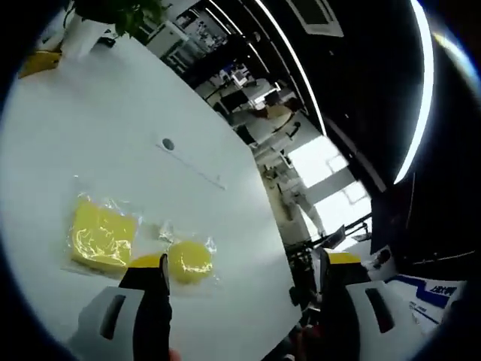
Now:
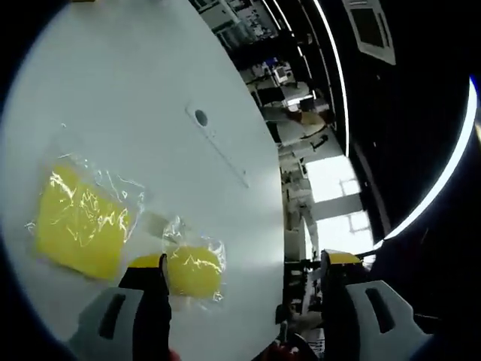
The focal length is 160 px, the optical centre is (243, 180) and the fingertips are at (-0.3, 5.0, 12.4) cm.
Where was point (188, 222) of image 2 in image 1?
[177, 224]
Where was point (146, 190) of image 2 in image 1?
[140, 206]
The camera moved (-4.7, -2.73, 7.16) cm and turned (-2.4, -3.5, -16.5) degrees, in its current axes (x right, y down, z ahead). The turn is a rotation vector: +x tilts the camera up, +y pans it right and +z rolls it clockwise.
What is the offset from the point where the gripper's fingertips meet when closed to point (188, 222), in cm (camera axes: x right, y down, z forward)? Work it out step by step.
Same point in image 1: (177, 224)
Lens distortion: small
Corrected for the turn = (177, 224) rotated by (2.4, 3.5, 16.5) degrees = (180, 198)
Shift in y = 198 - 222 = -24 px
Pixels from centre = 198 - 180 = 18 px
Depth = (focal length * move down - pixels from centre * move ahead) / shift = (160 * (-2.73) - 18 * 7.16) / (-24) = (-436.8 - 128.88) / (-24) = -565.68 / (-24) = 23.6 cm
Right of the camera: about -8.7 cm
Down from the camera: about 6.7 cm
Offset = (right, down, depth) - fingertips = (-8.7, 6.7, 23.6) - (-0.3, 5.0, 12.4) = (-8.4, 1.7, 11.2) cm
Between the fingers? no
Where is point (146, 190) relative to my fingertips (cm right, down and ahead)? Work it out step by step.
Same point in image 1: (140, 206)
Lens distortion: too large to triangulate
Estimated depth: about 17.6 cm
Right of the camera: about -12.4 cm
Down from the camera: about 1.3 cm
Offset = (right, down, depth) - fingertips = (-12.4, 1.3, 17.6) - (-0.3, 5.0, 12.4) = (-12.1, -3.7, 5.2) cm
Between the fingers? no
